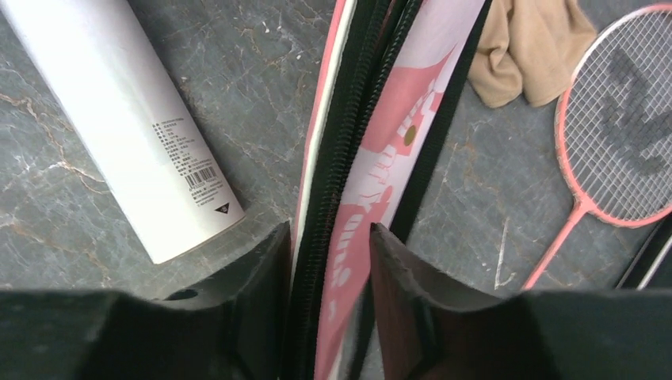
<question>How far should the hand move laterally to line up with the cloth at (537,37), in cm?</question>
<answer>Right by 17.1 cm.</answer>
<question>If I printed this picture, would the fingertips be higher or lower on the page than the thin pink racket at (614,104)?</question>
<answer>Lower.</answer>
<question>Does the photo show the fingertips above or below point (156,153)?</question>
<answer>Below.</answer>
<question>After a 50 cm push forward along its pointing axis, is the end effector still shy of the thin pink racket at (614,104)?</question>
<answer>No.</answer>
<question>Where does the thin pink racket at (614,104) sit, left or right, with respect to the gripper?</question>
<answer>Right.</answer>
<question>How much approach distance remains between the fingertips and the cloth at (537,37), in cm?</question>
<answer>19.7 cm.</answer>
